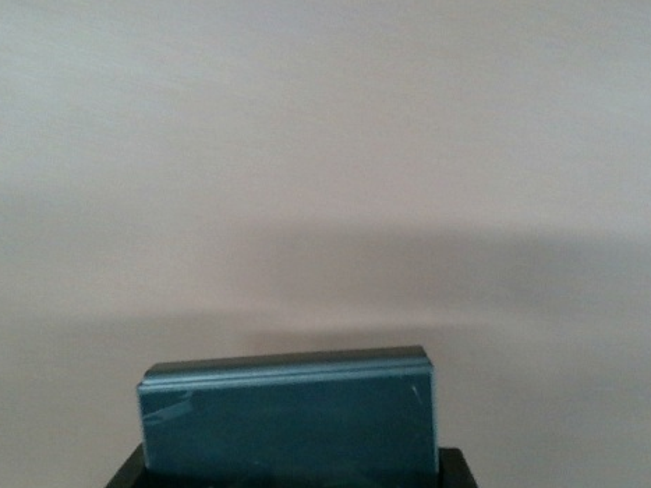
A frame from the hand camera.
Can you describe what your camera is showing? A dark teal, block-like piece with a ridged top edge, probably part of my gripper, sticks up from the bottom of the view against a plain, blurry, pale grey-beige surface with soft shadows.
Please report the distance between the lens and the point at [289, 427]. (Unit: m) 0.129
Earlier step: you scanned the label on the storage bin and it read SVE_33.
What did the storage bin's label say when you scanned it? The storage bin's label read SVE_33.
Which has the lower depth value, the point at [607, 96] or the point at [367, 377]? point at [367, 377]
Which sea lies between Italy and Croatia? The Adriatic Sea
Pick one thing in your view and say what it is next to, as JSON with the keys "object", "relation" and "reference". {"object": "black part at the bottom edge", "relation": "next to", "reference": "dark teal block-like piece"}
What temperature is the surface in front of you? I can't tell the surface's temperature from a photo.
